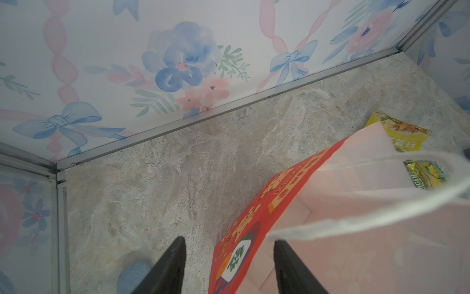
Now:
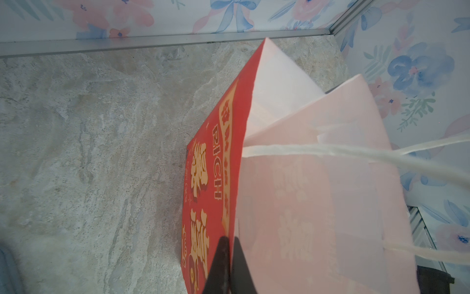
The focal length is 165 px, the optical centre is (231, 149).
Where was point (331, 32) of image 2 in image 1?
[399, 49]
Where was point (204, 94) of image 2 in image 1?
[270, 140]
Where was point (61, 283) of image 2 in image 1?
out of view
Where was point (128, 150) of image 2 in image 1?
[217, 193]
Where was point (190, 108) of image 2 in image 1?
[260, 153]
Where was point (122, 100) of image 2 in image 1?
[211, 155]
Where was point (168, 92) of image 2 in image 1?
[242, 143]
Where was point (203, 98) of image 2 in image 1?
[270, 143]
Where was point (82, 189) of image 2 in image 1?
[190, 224]
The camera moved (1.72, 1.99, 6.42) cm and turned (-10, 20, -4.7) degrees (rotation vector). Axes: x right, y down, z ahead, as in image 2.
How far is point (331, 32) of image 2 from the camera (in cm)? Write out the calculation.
Same point in image 1: (399, 49)
Lens distortion: small, but non-square pixels can throw off triangulation
Depth ≈ 68.2 cm
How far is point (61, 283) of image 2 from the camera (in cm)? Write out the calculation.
Same point in image 1: out of view, so can't triangulate
Depth ≈ 23.5 cm
